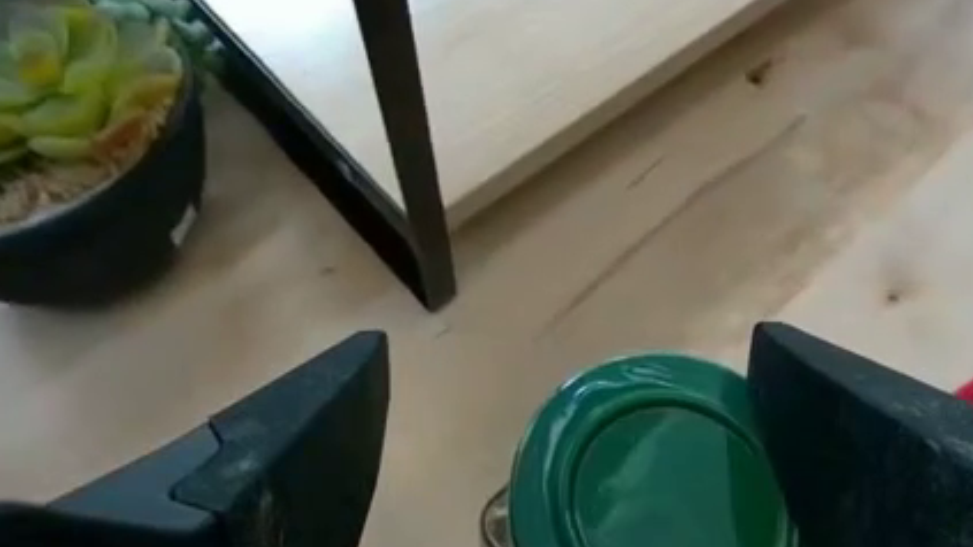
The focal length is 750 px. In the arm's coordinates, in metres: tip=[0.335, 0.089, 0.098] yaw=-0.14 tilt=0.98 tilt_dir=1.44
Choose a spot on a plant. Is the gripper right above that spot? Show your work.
Plant: at (5, 111)
Where the gripper would land: (536, 544)
Error right in the picture ≈ -0.130 m
Error up in the picture ≈ 0.082 m
Picture right, in the arm's axes = (cos(yaw), sin(yaw)) = (cos(-0.14), sin(-0.14)) = (0.990, -0.140)
Picture up, in the arm's axes = (-sin(yaw), cos(yaw)) = (0.140, 0.990)
Move = error right * picture right + error up * picture up = -0.130 * (0.990, -0.140) + 0.082 * (0.140, 0.990) = (-0.117, 0.099) m
Target = tip + move = (0.335, 0.089) + (-0.117, 0.099) = (0.218, 0.188) m
Distance to move = sqrt((-0.117)^2 + 0.099^2) = 0.153 m
Lined up (within 0.02 m)? 0.153 >= 0.02, so no
